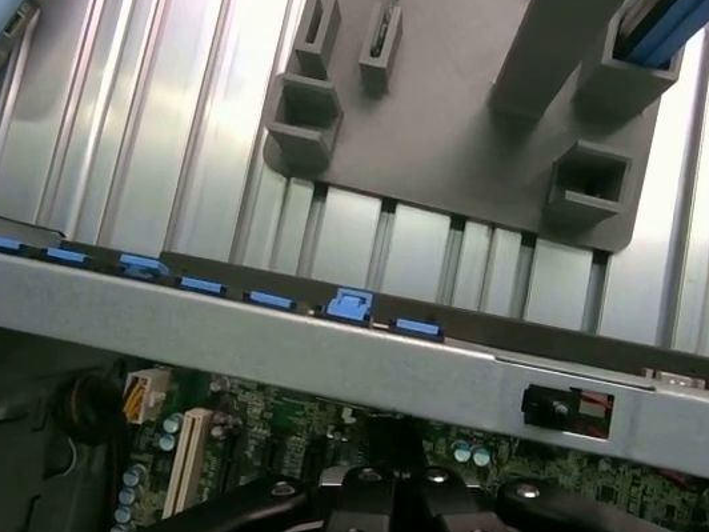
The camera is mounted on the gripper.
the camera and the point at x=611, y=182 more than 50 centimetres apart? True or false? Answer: false
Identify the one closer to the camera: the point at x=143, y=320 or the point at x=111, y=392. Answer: the point at x=143, y=320
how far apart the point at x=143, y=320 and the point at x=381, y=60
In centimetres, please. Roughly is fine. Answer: ~20 centimetres
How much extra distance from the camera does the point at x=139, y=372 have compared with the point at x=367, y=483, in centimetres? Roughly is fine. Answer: ~15 centimetres
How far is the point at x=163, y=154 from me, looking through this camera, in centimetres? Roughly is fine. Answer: ~31 centimetres
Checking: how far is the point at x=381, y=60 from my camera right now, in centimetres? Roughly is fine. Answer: ~27 centimetres
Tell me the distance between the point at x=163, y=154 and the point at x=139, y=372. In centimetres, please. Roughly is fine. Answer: ~13 centimetres
